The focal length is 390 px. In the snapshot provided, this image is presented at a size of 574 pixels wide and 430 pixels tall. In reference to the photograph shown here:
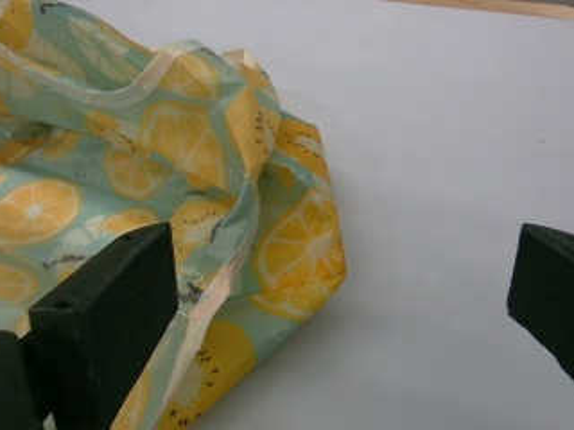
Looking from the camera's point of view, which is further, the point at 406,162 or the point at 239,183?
the point at 406,162

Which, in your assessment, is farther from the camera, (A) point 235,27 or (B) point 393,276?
(A) point 235,27

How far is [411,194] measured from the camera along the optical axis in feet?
0.696

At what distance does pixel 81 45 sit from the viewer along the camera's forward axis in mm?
194

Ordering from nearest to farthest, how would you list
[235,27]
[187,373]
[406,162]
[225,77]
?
1. [187,373]
2. [225,77]
3. [406,162]
4. [235,27]

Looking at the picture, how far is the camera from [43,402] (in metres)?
0.063

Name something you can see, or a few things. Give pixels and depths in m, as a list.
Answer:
- bag (110, 162): 0.235 m

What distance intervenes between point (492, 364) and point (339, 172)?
0.408ft

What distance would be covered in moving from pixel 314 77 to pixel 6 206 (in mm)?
214

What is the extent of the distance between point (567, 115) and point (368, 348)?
0.207 meters

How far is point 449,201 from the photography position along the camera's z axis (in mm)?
207

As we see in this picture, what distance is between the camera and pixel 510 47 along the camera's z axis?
0.964 ft

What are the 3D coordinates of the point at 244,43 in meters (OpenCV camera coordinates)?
(-0.035, -0.143, 0.326)

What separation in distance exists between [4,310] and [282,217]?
10.3cm

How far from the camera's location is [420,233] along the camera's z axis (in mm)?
196

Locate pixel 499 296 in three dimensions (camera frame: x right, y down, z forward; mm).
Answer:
(97, 37, 172)

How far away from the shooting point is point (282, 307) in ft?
0.467

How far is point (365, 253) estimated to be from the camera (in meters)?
0.192
